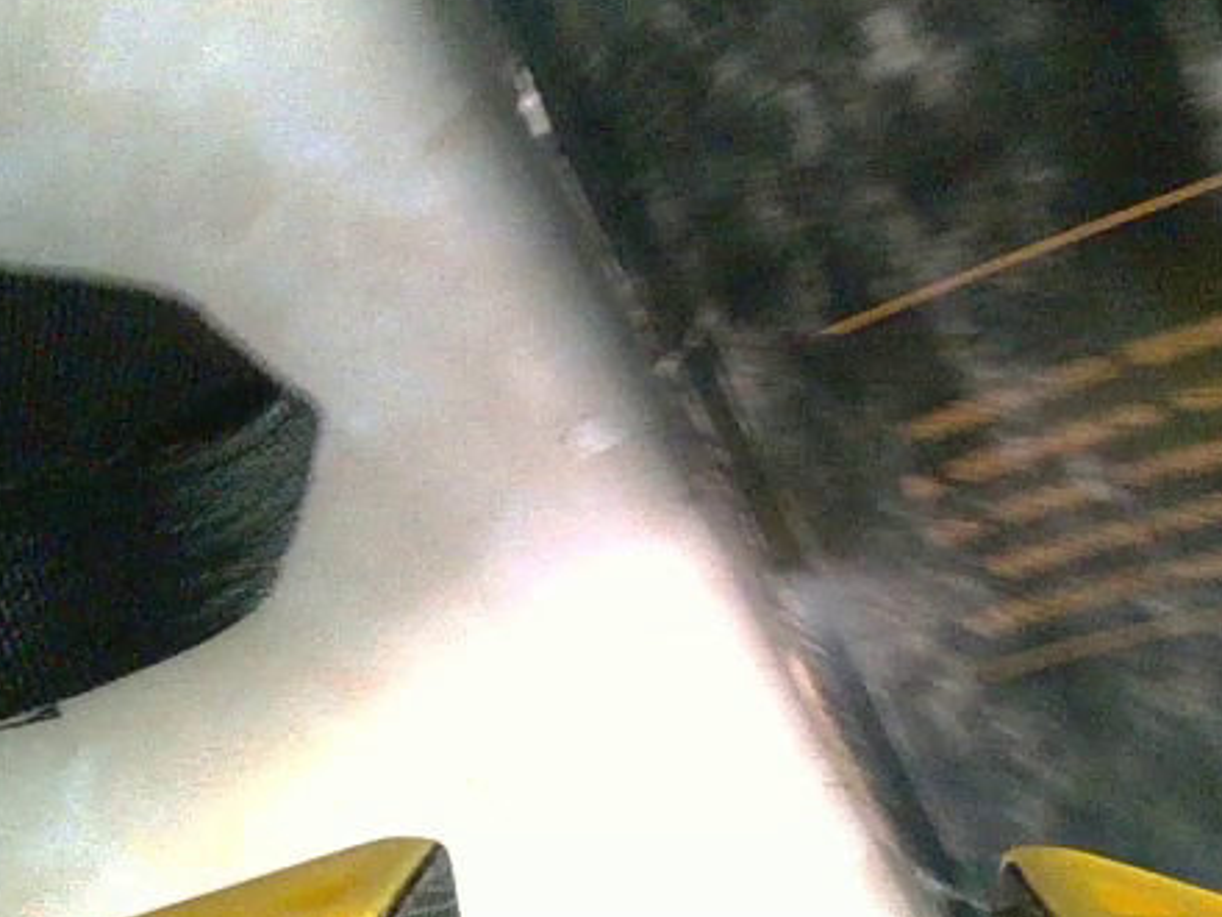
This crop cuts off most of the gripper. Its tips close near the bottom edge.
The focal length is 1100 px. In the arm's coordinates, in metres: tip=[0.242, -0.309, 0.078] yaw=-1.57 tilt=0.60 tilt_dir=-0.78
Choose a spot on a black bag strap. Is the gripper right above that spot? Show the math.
Black bag strap: at (95, 490)
Going straight down, the gripper lands at: (516, 721)
Error right in the image ≈ -0.051 m
Error up in the image ≈ 0.033 m
Image right, in the arm's axes = (cos(yaw), sin(yaw)) = (cos(-1.57), sin(-1.57)) = (0.001, -1.000)
Image up, in the arm's axes = (-sin(yaw), cos(yaw)) = (1.000, 0.001)
Move = error right · image right + error up · image up = -0.051 · (0.001, -1.000) + 0.033 · (1.000, 0.001) = (0.033, 0.051) m
Goal = tip + move = (0.242, -0.309) + (0.033, 0.051) = (0.275, -0.258) m
Length of the move = √(0.033² + 0.051²) = 0.061 m
Lined up (within 0.02 m)? 0.061 ≥ 0.02, so no
